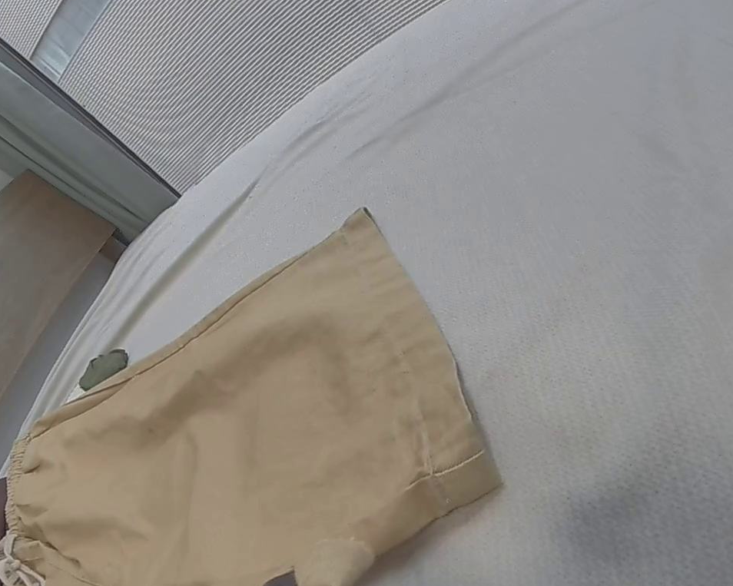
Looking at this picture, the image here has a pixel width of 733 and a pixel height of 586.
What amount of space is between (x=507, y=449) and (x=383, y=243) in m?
0.165

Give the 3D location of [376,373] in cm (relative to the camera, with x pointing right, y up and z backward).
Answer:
(0.5, -3.8, -18.6)

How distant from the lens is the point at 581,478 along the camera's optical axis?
0.109 meters

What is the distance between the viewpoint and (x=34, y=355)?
88.0 cm

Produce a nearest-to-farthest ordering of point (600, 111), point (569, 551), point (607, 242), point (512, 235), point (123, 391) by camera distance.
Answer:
point (569, 551) → point (607, 242) → point (512, 235) → point (600, 111) → point (123, 391)

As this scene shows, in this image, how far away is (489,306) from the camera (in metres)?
0.180

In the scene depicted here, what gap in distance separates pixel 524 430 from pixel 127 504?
0.277 m

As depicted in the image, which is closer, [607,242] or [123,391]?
[607,242]

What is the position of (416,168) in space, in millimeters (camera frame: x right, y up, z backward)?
(39, 96, -311)

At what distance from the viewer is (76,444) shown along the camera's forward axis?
0.311 m

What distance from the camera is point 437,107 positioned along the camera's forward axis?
0.372 m

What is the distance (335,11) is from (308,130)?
1.973ft

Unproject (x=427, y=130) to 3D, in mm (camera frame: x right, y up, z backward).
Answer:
(55, 144, -350)

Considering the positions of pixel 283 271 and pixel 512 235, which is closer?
pixel 512 235

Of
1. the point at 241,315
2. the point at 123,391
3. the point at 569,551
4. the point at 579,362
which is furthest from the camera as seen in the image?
the point at 123,391

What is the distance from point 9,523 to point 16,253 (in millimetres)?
1005

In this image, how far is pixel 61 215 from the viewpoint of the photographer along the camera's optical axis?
110.1cm

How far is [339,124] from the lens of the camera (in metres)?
0.537

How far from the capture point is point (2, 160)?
3.345 feet

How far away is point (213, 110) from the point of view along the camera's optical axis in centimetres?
113.1

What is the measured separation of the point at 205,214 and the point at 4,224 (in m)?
0.818

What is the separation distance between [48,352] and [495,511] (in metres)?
1.259
